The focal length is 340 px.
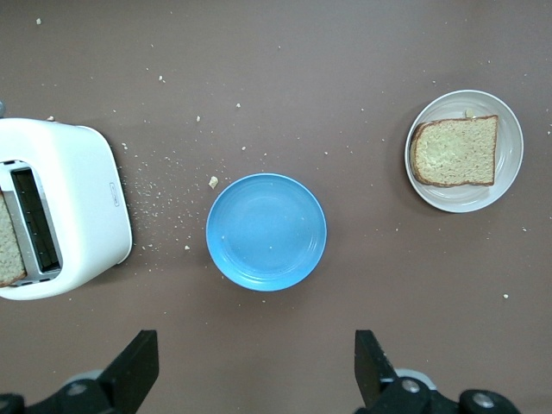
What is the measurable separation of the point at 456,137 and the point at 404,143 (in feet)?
0.267

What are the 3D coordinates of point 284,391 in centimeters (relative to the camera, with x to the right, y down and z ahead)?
(1.0, 33.4, 61.5)

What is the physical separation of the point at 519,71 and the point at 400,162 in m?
0.244

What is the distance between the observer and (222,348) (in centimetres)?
60.1

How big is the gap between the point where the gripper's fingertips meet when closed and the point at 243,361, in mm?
492

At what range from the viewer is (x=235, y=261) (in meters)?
0.572

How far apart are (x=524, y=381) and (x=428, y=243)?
1.096ft

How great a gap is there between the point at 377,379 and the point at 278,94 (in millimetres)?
497

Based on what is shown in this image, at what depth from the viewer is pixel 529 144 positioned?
566 mm

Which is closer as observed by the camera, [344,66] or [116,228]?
[116,228]

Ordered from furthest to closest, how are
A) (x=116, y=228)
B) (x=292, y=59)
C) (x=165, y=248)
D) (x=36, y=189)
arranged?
(x=165, y=248) > (x=292, y=59) > (x=116, y=228) > (x=36, y=189)

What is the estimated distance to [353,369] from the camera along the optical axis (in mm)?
613

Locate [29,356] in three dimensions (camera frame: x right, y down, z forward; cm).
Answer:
(-44.4, 26.0, 59.1)

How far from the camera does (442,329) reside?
60.7 cm

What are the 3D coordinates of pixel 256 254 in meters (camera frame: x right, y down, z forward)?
(-0.038, 0.075, 0.574)

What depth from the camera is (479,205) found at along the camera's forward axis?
0.558 metres

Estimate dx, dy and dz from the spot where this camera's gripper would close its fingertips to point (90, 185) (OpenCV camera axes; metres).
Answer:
(-0.245, -0.096, 0.286)

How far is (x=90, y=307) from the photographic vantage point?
1.911 ft

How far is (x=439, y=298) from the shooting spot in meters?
0.599

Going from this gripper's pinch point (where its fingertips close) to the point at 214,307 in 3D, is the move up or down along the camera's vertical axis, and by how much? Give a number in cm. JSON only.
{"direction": "down", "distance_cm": 10.8}

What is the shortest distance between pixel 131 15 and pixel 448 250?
65.4 cm

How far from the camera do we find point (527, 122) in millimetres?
560

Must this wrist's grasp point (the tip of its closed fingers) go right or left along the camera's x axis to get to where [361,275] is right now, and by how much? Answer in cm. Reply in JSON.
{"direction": "right", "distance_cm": 15.7}

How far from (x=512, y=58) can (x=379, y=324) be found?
504 mm

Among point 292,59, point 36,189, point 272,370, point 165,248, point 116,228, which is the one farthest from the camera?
point 272,370

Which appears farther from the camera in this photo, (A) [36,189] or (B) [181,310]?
(B) [181,310]

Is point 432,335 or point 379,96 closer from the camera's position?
point 379,96
